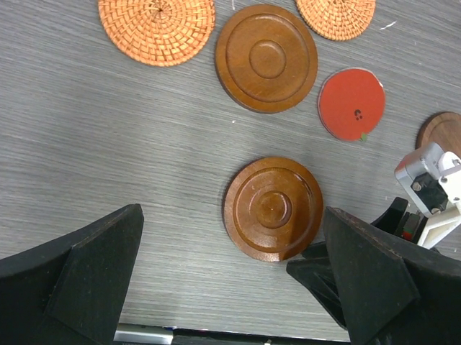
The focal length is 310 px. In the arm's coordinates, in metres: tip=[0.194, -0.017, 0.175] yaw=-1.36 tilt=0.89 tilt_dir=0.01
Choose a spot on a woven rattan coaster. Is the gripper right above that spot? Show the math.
Woven rattan coaster: at (158, 29)
Going straight down, the gripper lands at: (193, 190)
Offset right in the image ≈ -0.034 m
Offset up in the image ≈ 0.155 m
Image right, in the arm's axes = (cos(yaw), sin(yaw)) = (cos(-1.36), sin(-1.36)) = (0.209, -0.978)
Image up, in the arm's axes = (-sin(yaw), cos(yaw)) = (0.978, 0.209)
Move = offset right · image right + offset up · image up = -0.034 · (0.209, -0.978) + 0.155 · (0.978, 0.209) = (0.144, 0.066) m
New position = tip + move = (0.194, -0.017) + (0.144, 0.066) = (0.338, 0.049) m
Length of the move = √(0.144² + 0.066²) = 0.158 m
Lined up (within 0.02 m)? 0.158 ≥ 0.02, so no
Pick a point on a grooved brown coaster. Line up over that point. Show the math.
Grooved brown coaster: at (446, 129)
Going straight down, the gripper lands at: (193, 190)
Offset right in the image ≈ 0.309 m
Offset up in the image ≈ 0.071 m
Image right, in the arm's axes = (cos(yaw), sin(yaw)) = (cos(-1.36), sin(-1.36)) = (0.209, -0.978)
Image up, in the arm's axes = (-sin(yaw), cos(yaw)) = (0.978, 0.209)
Move = offset right · image right + offset up · image up = 0.309 · (0.209, -0.978) + 0.071 · (0.978, 0.209) = (0.134, -0.287) m
New position = tip + move = (0.194, -0.017) + (0.134, -0.287) = (0.328, -0.304) m
Length of the move = √(0.134² + (-0.287)²) = 0.317 m
Lined up before the move (within 0.02 m)? 0.317 ≥ 0.02, so no
